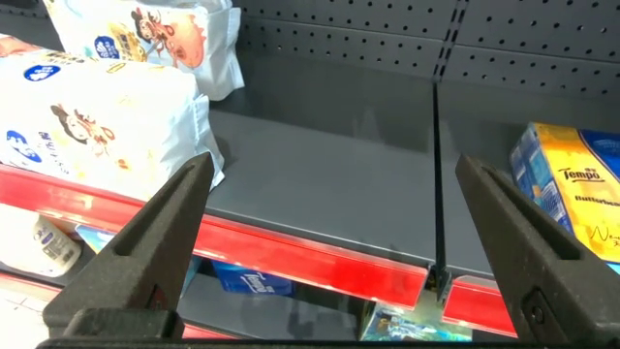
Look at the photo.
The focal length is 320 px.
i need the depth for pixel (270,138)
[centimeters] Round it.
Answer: It's 36 centimeters away.
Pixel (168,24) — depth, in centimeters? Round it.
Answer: Approximately 34 centimeters.
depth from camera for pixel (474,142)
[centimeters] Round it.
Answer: Roughly 36 centimeters.
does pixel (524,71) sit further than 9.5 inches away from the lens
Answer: yes
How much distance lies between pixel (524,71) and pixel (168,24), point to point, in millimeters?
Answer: The distance is about 451 millimeters.
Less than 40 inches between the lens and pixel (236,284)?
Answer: yes
